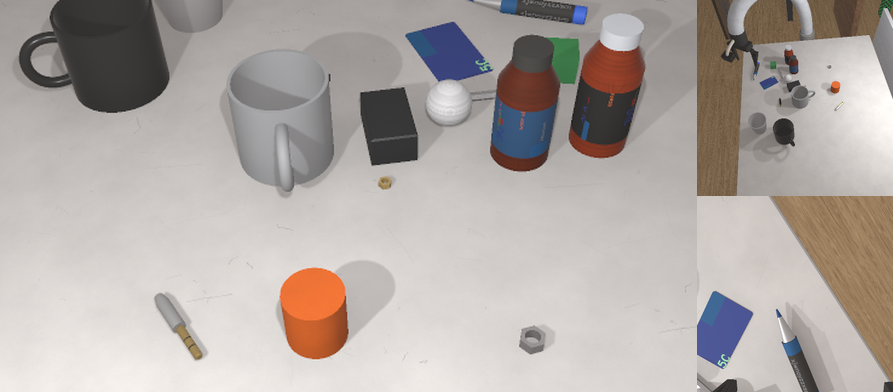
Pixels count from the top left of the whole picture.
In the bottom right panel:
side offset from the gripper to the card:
Left: 11 centimetres
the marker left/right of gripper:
Left
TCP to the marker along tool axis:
7 centimetres
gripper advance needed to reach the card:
9 centimetres
